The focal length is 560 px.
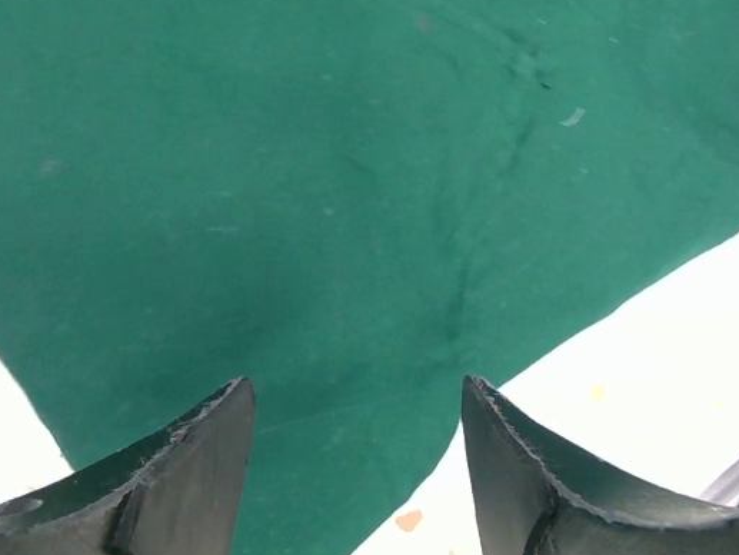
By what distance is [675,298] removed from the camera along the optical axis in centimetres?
38.3

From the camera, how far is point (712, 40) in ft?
1.109

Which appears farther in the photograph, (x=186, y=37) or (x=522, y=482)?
(x=186, y=37)

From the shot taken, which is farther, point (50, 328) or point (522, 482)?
point (50, 328)

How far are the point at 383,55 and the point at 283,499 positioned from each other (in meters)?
0.182

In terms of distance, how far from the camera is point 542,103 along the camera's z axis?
0.833 ft

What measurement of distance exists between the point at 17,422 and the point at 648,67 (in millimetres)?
350

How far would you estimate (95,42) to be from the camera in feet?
0.598

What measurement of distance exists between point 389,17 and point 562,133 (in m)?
0.099

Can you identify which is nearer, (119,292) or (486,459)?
(486,459)

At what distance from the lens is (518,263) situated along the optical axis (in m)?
0.261

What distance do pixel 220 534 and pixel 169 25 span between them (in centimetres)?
16.2

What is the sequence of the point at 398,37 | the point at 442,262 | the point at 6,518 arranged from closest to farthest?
1. the point at 6,518
2. the point at 398,37
3. the point at 442,262

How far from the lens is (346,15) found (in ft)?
0.707

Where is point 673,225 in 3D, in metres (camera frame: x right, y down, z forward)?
(0.174, -0.030, 0.311)

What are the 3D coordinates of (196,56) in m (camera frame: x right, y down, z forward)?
(-0.059, -0.076, 0.194)

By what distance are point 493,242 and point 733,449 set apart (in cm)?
34.7

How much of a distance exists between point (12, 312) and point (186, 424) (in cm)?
10.2

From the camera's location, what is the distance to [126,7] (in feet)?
0.609

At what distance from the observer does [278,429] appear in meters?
0.226

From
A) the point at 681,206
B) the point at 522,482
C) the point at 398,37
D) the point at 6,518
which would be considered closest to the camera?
the point at 6,518

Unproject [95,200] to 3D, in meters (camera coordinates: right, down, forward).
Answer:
(-0.087, -0.024, 0.180)

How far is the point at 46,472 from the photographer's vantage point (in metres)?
0.234
